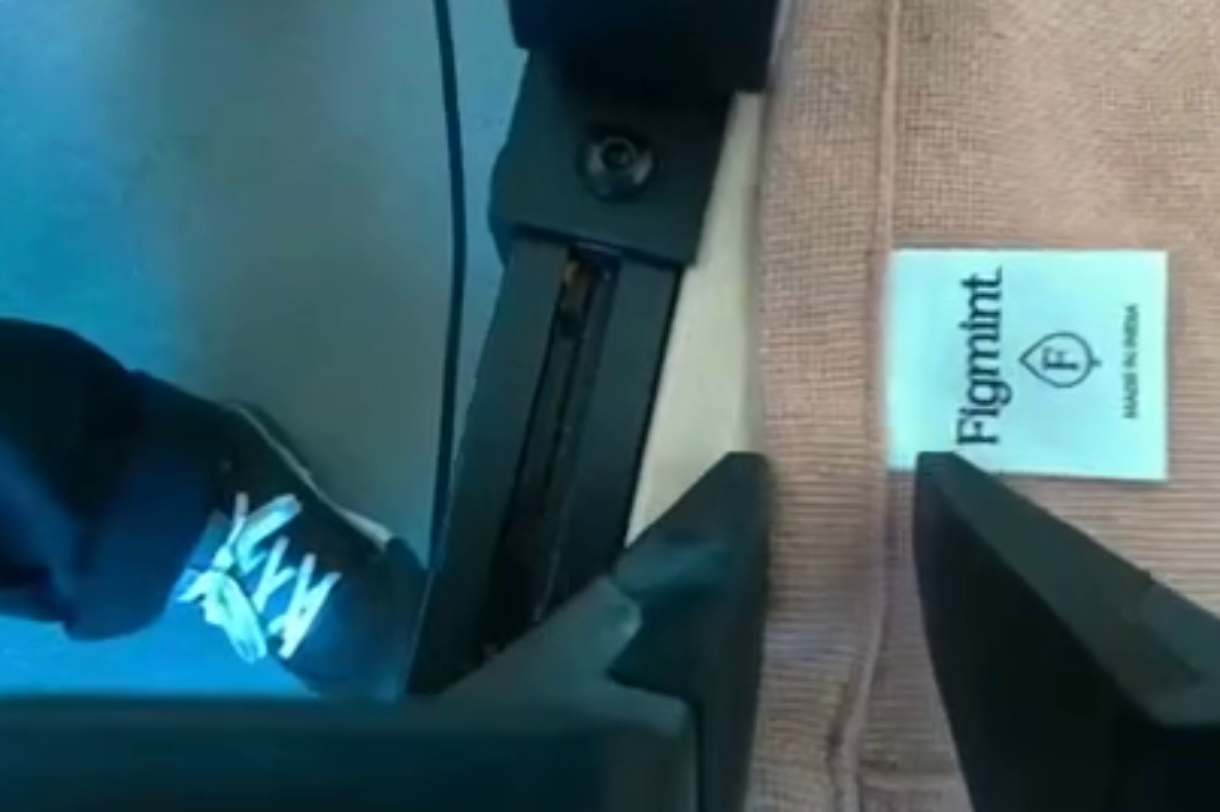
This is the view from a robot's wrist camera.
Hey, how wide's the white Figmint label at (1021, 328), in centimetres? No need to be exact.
About 4cm.
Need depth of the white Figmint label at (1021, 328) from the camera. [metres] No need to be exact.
I'd say 0.12m.
